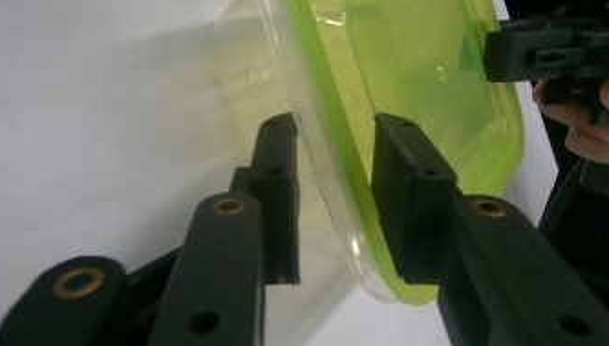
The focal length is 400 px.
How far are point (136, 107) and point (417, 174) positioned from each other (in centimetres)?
7.7

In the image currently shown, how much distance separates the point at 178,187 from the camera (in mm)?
114

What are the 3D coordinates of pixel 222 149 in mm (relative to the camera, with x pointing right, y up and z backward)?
(-26, 8, -127)

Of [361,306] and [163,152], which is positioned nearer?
[163,152]

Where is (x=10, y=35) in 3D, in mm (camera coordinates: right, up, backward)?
(-67, 31, -89)

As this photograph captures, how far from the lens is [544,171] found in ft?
1.335

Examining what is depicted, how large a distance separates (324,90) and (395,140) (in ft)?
0.065

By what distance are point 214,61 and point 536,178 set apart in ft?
1.200

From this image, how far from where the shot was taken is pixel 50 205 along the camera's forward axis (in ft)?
0.298

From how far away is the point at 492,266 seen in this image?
55 millimetres

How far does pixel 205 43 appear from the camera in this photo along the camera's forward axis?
12.8 cm

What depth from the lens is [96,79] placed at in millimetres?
101

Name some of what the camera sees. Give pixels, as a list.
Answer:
- green lid (397, 48)

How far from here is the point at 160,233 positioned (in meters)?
0.108

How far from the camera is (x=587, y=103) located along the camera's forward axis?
0.222 m

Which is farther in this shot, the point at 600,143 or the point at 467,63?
the point at 600,143

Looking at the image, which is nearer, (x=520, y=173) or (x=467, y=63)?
(x=467, y=63)
